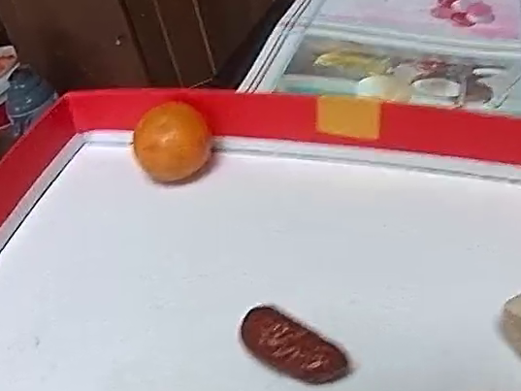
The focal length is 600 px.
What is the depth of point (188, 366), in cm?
17.6
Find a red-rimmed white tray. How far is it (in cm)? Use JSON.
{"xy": [81, 287], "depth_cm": 20.1}
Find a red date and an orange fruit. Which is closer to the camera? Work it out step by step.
Red date: pixel (292, 349), depth ≈ 16.2 cm
Orange fruit: pixel (174, 139), depth ≈ 22.0 cm
Comparison: 16.2 < 22.0
Closer: red date
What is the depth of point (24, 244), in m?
0.219
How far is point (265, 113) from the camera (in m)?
0.231
